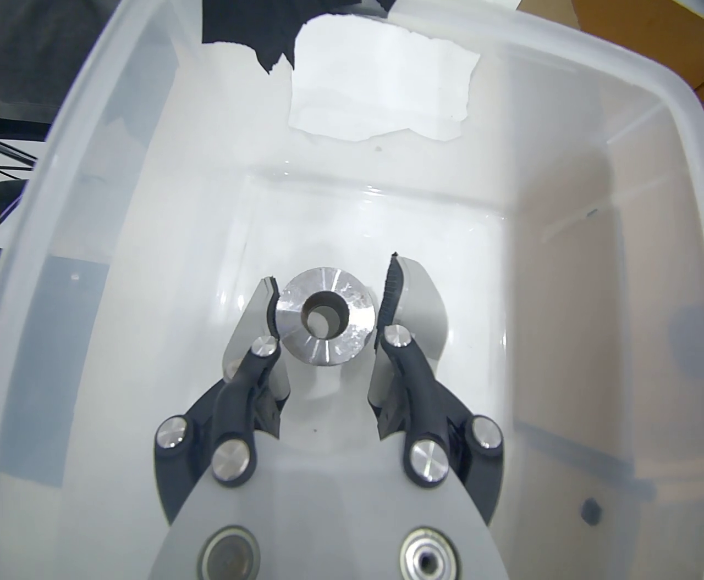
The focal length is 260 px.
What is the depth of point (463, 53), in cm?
8.5
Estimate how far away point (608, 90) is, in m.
0.086
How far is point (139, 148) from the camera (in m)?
0.081
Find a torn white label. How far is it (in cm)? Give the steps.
Position in the image: (379, 82)
Endpoints: (294, 69), (468, 93)
Span in pixels = √((468 − 294)² + (93 − 69)²) = 176 px
True span ≈ 6.9 cm
Depth = focal length × true span / span in pixels = 260 × 6.9 / 176 = 10.2 cm
